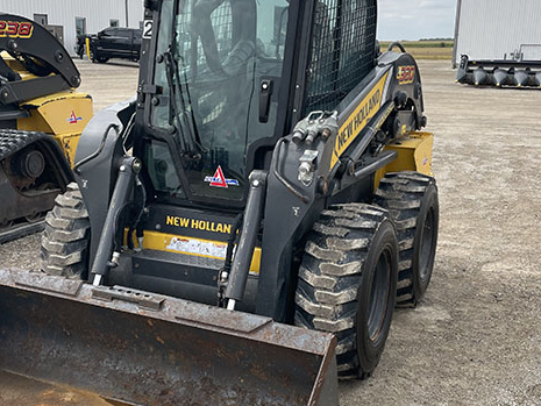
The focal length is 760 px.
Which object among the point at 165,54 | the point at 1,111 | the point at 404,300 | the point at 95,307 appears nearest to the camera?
the point at 95,307

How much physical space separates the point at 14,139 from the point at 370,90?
3913 millimetres

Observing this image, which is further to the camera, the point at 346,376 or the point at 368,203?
the point at 368,203

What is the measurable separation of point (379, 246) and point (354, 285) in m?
0.37

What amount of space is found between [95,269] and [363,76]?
7.92ft

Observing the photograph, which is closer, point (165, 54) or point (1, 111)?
point (165, 54)

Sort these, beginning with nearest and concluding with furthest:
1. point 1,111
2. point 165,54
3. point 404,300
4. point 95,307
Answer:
1. point 95,307
2. point 165,54
3. point 404,300
4. point 1,111

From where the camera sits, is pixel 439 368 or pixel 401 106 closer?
pixel 439 368

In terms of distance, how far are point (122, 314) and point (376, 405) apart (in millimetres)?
1448

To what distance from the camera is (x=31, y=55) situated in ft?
25.3

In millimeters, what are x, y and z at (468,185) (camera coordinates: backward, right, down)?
(-10225, 2645, -231)

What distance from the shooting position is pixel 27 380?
3.97 metres

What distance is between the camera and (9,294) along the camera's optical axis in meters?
4.11

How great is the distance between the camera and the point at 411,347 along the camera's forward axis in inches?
191

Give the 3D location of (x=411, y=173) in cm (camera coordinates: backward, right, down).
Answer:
(-572, 105, -22)

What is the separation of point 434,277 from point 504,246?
1.36 m

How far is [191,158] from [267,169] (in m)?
0.53

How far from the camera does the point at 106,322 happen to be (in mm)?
3908

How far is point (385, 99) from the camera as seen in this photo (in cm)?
516

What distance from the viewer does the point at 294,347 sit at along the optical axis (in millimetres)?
3226

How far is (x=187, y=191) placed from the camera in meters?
4.53

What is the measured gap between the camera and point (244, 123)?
440 centimetres

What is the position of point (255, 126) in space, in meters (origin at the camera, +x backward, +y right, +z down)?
(-4.37, -0.09, -0.44)
